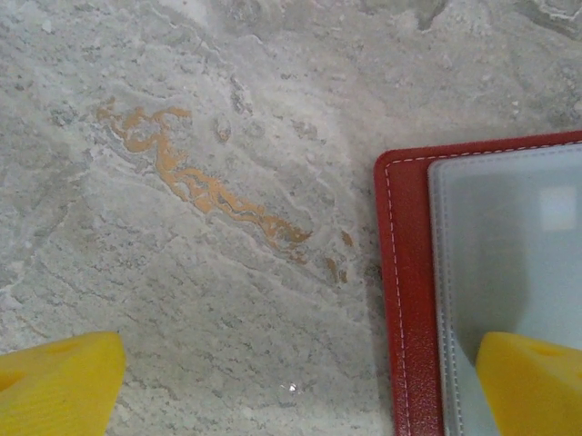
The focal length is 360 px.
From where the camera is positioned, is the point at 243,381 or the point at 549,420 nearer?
the point at 549,420

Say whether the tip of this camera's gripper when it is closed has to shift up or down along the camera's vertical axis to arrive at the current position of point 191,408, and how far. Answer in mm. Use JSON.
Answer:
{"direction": "down", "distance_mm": 22}

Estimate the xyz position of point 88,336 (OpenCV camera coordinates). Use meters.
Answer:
(-0.050, 0.029, 0.086)

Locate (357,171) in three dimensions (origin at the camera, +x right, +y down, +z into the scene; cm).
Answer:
(1.8, -1.3, 10.1)

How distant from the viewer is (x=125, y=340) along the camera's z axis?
0.11 m

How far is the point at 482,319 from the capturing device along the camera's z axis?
98 millimetres

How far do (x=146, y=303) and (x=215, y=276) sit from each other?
0.02 m

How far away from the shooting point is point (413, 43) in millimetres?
98

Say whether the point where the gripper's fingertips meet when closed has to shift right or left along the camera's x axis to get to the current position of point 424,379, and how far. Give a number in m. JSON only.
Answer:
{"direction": "right", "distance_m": 0.036}

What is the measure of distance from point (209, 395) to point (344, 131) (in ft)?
0.29

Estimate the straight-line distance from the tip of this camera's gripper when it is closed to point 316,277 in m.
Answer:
0.02

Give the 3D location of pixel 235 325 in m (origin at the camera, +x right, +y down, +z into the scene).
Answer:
(-0.018, 0.032, 0.105)

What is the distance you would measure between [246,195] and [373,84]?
47 millimetres

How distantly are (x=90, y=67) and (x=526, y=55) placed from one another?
0.406 feet

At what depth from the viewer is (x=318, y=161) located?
10.1cm

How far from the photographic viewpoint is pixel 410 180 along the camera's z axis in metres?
0.10

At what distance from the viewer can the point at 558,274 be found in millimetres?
96

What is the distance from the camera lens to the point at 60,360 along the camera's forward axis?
7.3 cm

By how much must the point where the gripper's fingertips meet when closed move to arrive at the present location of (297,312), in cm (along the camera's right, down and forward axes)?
(-0.1, -0.7, 1.1)

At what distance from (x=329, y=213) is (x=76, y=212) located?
7.5 cm

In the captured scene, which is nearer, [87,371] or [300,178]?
[87,371]

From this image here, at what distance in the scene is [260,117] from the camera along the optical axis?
10.1cm

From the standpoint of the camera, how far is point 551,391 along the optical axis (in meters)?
0.07

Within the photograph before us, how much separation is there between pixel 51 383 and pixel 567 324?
125 mm

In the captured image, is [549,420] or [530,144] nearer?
[549,420]
